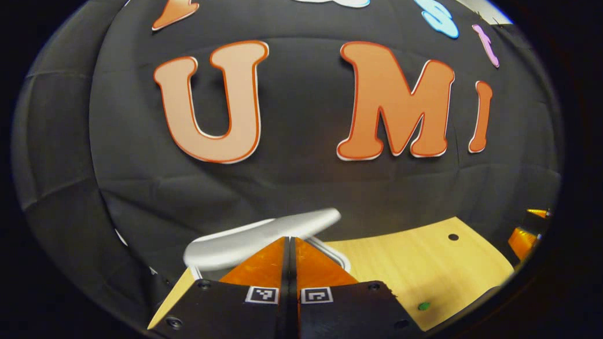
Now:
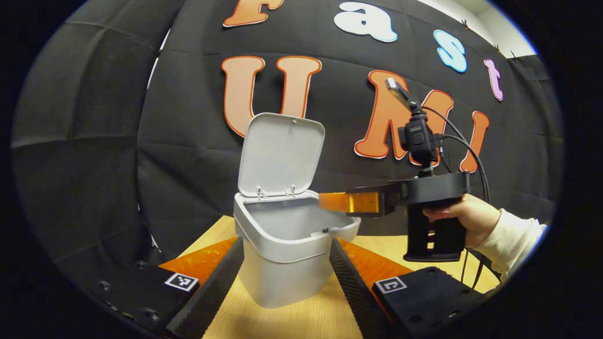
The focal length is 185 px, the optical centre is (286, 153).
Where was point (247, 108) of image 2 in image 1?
[191, 122]
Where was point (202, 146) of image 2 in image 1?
[159, 174]
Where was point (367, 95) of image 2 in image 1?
[343, 77]
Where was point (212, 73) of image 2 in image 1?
[148, 88]
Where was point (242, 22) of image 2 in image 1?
[172, 20]
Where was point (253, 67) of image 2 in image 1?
[185, 70]
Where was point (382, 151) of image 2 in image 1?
[375, 148]
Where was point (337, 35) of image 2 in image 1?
[289, 8]
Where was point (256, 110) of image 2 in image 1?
[200, 123]
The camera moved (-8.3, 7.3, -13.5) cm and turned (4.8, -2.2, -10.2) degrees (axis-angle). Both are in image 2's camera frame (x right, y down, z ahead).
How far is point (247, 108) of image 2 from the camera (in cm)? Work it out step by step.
Same point in image 1: (191, 122)
Lens distortion: too large to triangulate
Depth ≈ 57.2 cm
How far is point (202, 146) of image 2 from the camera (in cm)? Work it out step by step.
Same point in image 1: (159, 174)
Lens distortion: too large to triangulate
Depth ≈ 61.8 cm
